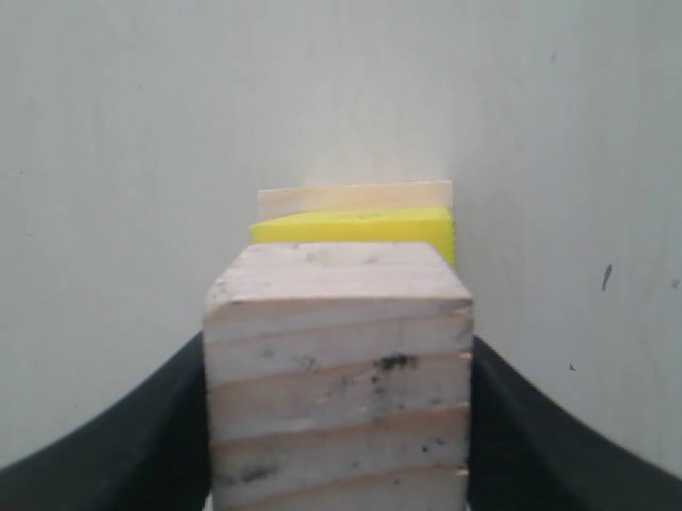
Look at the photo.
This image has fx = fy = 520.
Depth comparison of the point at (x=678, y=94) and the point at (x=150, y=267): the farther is the point at (x=150, y=267).
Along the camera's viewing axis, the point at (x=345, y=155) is 29.0 centimeters out.
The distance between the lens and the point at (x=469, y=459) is 9.2 centimeters.
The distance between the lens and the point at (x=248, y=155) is 29.9 centimeters.
